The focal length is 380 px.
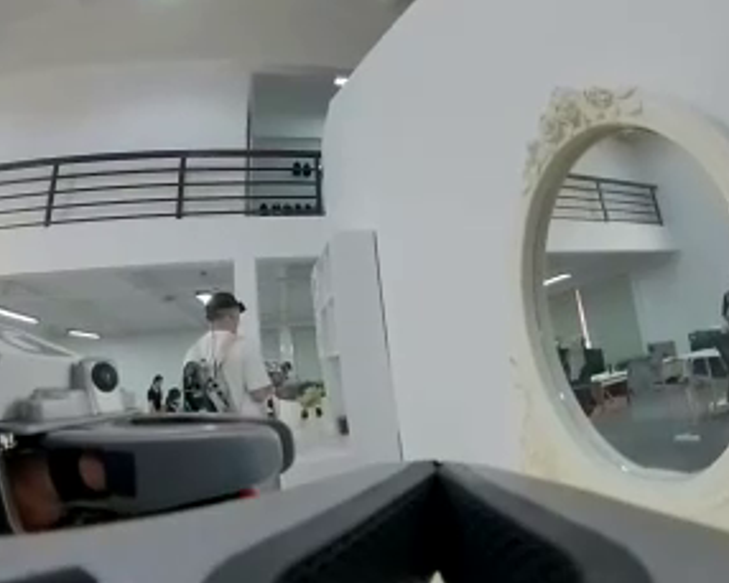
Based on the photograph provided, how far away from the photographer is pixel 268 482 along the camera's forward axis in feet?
0.536

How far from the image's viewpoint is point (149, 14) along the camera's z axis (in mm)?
4355

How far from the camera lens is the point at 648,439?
48.7 centimetres

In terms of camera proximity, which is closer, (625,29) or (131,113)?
(625,29)

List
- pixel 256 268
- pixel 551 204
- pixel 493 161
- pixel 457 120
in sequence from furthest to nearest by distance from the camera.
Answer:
pixel 256 268 → pixel 457 120 → pixel 493 161 → pixel 551 204

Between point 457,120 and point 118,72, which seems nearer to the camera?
point 457,120

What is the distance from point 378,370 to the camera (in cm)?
202.5

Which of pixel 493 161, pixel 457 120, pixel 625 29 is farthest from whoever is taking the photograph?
pixel 457 120

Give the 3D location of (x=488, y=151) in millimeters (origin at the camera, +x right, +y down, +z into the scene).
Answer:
(312, -368, 927)

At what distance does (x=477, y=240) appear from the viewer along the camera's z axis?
101.8 centimetres

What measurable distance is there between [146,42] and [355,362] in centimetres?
553.8

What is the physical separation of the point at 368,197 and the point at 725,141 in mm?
2009

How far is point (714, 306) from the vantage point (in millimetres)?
372

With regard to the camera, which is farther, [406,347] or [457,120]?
[406,347]

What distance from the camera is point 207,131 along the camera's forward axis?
4662 millimetres

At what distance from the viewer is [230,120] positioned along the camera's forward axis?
4.762 meters

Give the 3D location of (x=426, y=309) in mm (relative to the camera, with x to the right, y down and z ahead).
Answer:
(229, 68, 1422)

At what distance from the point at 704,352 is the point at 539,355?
34.4 cm

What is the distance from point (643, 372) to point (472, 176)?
27.75 inches

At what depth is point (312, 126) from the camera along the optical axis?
5244 millimetres

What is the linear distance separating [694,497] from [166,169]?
197.84 inches

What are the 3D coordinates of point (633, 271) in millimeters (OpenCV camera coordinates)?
(433, -31, 526)

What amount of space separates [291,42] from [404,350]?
17.428 feet
